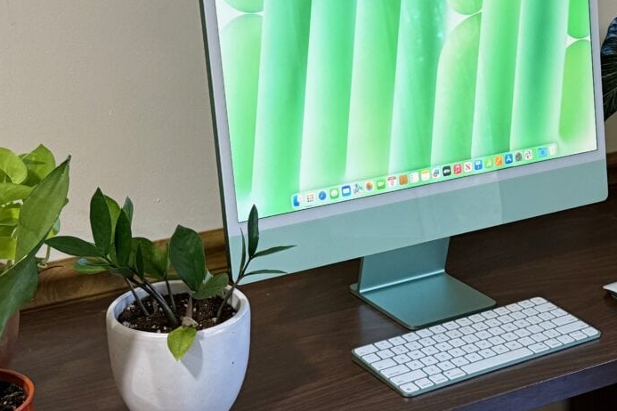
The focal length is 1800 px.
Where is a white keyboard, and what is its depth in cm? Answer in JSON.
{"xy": [472, 347], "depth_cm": 212.0}
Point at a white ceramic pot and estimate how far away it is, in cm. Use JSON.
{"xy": [183, 379], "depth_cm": 189.0}
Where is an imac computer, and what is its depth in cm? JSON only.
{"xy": [402, 92], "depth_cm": 217.6}
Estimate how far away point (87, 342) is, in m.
2.167
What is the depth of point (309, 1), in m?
2.088
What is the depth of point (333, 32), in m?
2.113
